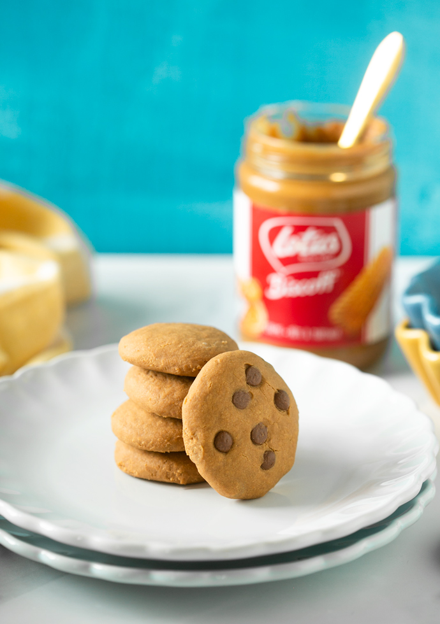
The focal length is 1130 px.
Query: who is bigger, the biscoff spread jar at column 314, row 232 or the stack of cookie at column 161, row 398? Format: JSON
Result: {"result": "biscoff spread jar"}
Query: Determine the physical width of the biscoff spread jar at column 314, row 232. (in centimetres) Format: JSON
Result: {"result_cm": 8.0}
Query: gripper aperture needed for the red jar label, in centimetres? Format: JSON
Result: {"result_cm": 7.8}
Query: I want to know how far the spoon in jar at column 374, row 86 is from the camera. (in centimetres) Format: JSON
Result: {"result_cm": 54.8}
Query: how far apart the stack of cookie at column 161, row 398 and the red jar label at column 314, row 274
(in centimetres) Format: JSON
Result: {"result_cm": 14.7}
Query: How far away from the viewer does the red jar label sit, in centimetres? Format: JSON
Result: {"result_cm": 55.7}
